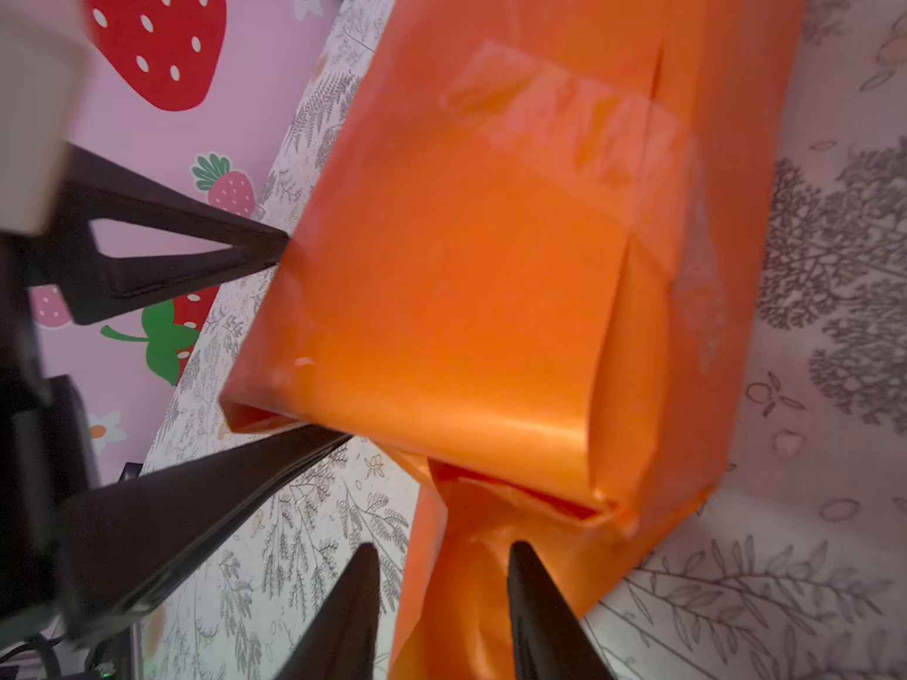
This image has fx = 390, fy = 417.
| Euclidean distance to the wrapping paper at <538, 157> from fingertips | 89 millimeters |
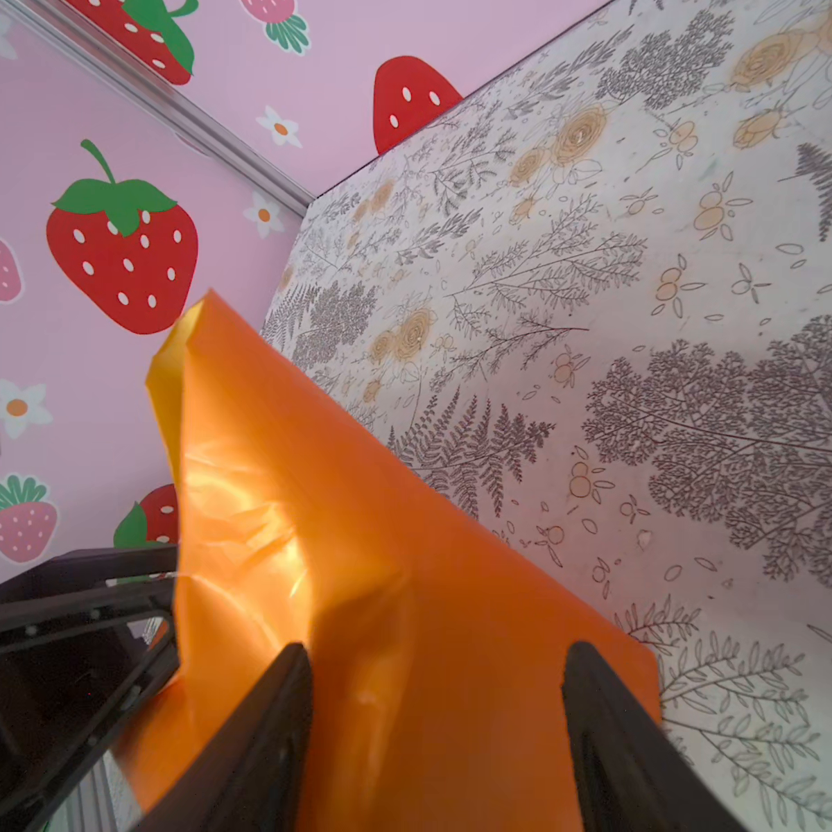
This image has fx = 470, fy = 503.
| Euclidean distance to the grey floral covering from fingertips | 191 millimeters |
